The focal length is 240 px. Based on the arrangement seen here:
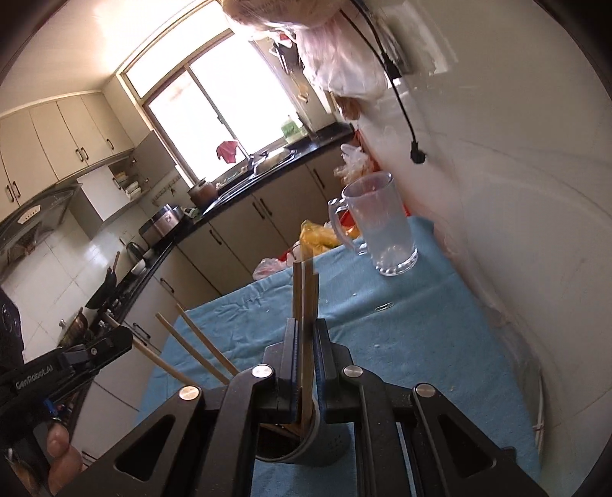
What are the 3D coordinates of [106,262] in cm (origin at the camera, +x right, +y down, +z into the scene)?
(-156.1, -1.4, 139.9)

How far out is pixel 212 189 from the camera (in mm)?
1758

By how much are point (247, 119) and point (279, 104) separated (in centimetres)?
28.7

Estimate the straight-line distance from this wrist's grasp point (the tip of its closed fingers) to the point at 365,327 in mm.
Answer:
214

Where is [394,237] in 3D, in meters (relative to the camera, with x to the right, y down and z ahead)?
(0.139, -0.040, 0.331)

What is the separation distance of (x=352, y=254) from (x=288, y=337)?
376 mm

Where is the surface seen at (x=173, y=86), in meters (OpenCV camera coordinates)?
(-1.125, -1.565, 1.385)

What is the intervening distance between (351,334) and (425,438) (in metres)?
0.282

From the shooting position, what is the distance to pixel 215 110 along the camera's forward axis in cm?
154.4

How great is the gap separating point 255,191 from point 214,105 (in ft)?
3.251

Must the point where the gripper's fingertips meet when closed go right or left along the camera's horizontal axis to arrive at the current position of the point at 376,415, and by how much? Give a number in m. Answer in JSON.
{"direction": "right", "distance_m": 0.021}

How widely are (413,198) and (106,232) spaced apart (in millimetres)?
2176

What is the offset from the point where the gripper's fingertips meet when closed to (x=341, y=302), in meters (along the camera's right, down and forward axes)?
(0.064, 0.025, 0.250)

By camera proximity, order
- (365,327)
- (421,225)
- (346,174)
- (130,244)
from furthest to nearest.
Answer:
(130,244) > (346,174) > (421,225) > (365,327)

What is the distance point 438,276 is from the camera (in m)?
0.310

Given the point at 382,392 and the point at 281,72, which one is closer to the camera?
the point at 382,392

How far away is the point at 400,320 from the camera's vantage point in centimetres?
29.4

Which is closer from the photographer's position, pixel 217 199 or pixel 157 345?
pixel 157 345

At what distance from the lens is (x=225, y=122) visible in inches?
63.20

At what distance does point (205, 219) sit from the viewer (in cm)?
145.7

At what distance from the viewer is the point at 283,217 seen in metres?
1.447

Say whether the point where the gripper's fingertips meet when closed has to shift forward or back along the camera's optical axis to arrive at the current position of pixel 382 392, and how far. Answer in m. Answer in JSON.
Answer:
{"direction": "back", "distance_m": 0.065}

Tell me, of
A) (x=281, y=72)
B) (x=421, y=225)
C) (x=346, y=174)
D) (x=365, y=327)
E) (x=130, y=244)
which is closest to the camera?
(x=365, y=327)

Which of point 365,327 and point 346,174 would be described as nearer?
point 365,327

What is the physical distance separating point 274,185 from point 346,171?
0.462 meters

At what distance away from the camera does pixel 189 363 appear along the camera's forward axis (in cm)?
45.4

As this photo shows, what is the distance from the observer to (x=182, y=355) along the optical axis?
48.7cm
